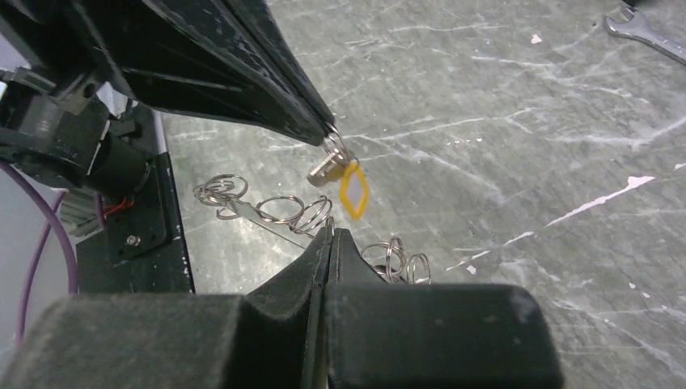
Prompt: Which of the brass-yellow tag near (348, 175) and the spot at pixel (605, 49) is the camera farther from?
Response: The spot at pixel (605, 49) lies farther out.

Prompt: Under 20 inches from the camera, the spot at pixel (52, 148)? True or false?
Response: true

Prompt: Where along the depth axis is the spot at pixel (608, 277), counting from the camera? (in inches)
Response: The spot at pixel (608, 277) sits about 11.1 inches away.

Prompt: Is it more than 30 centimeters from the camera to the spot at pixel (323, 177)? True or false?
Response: false

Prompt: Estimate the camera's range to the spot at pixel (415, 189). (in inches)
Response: Approximately 13.5 inches.

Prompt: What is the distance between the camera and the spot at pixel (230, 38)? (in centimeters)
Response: Looks like 11.3 centimeters.

